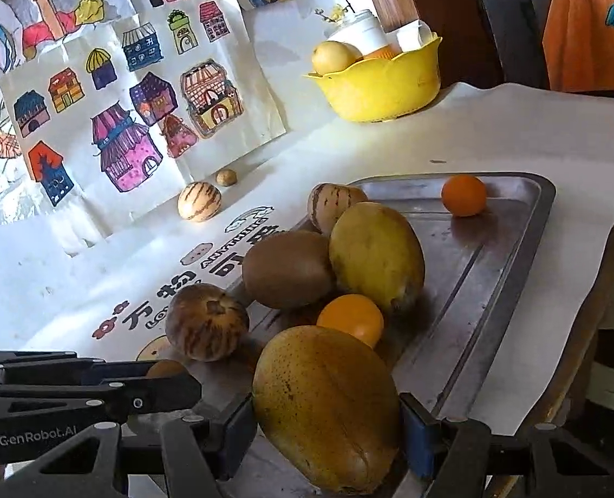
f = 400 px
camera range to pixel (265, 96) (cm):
57.6
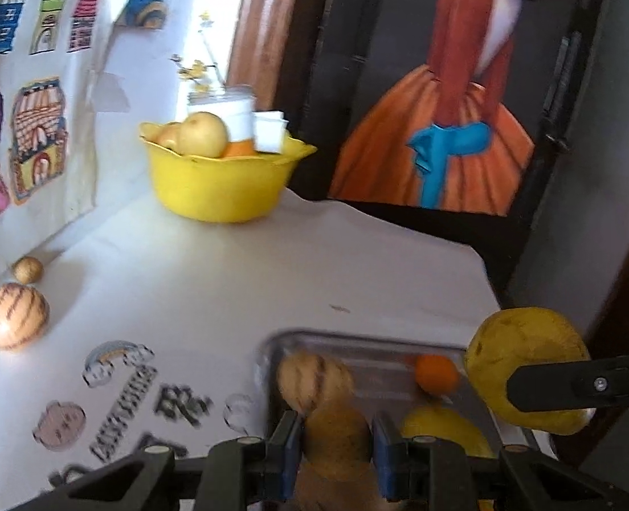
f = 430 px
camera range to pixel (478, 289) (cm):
48.6
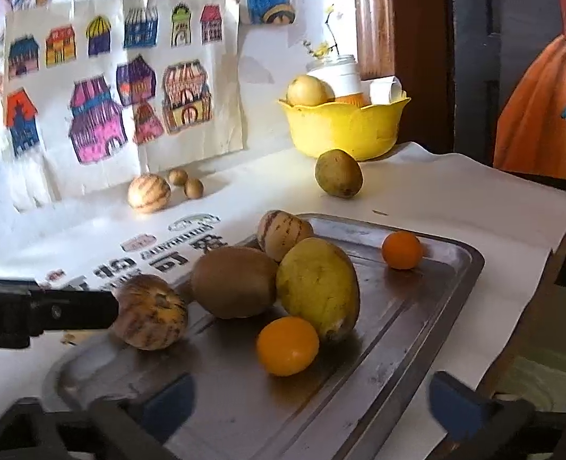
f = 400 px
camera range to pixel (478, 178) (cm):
50.1
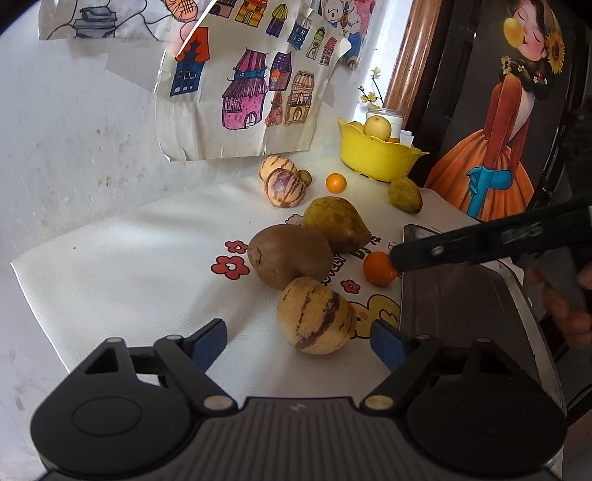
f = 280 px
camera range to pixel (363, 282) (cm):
24.8
